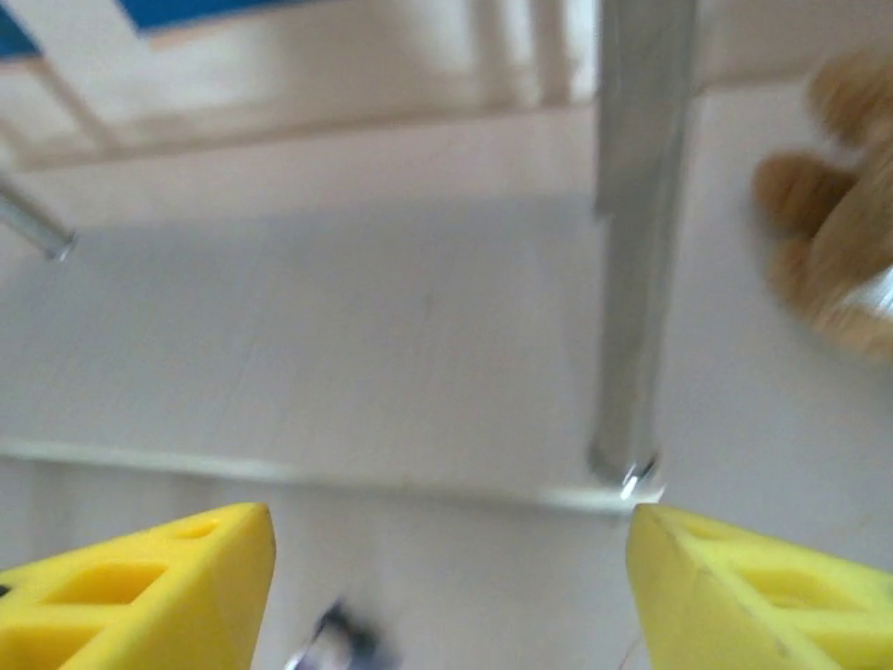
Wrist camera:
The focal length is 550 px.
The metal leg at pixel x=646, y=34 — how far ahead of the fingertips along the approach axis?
About 4.6 centimetres, forward only.
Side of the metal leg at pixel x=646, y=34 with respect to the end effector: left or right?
Confirmed: right.
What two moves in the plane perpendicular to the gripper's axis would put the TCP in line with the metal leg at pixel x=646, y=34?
Shift 3.6 centimetres right and 7.7 centimetres up.
